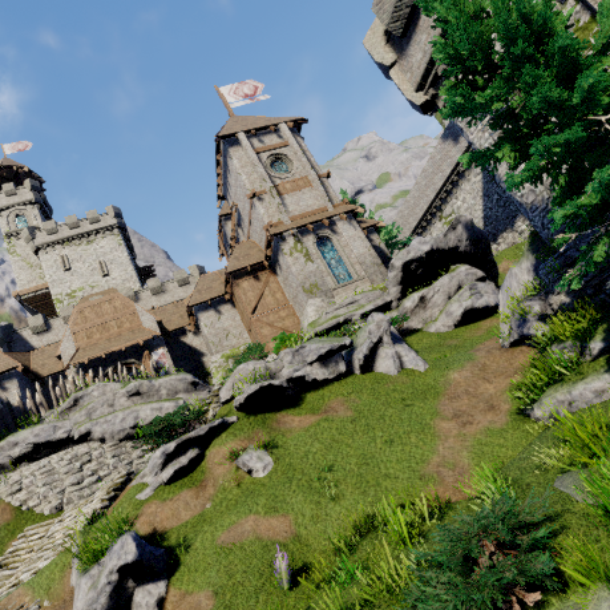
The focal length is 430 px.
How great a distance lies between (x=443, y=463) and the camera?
35.8 feet

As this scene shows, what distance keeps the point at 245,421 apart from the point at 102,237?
49.0 metres

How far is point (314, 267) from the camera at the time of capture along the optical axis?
2755 centimetres

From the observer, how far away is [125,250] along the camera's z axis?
55245 millimetres

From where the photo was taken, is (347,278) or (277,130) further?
(277,130)

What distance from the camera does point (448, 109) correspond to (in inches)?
363

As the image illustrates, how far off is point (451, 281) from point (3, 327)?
141 ft

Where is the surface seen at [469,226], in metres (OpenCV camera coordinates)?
(9.24, -4.36, 23.88)

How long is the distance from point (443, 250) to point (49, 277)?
47.8 metres

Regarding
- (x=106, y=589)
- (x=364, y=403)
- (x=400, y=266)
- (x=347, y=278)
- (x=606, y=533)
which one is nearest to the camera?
(x=606, y=533)

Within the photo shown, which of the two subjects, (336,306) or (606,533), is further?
(336,306)

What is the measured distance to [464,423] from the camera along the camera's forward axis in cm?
1216

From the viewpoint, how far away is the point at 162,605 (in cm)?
920

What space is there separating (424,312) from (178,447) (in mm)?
14143

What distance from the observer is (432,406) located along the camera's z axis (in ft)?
44.6

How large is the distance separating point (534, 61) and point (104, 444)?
2044 cm

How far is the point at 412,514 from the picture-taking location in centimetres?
892

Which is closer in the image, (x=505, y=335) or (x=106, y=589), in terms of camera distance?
(x=106, y=589)

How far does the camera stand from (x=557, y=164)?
26.5ft

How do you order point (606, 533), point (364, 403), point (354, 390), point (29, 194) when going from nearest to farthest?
point (606, 533), point (364, 403), point (354, 390), point (29, 194)

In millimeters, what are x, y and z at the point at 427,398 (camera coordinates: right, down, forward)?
(4134, 3153, 14219)

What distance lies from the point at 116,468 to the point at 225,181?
77.3 ft

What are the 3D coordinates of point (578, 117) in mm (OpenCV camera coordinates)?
(5019, -3422, 7868)
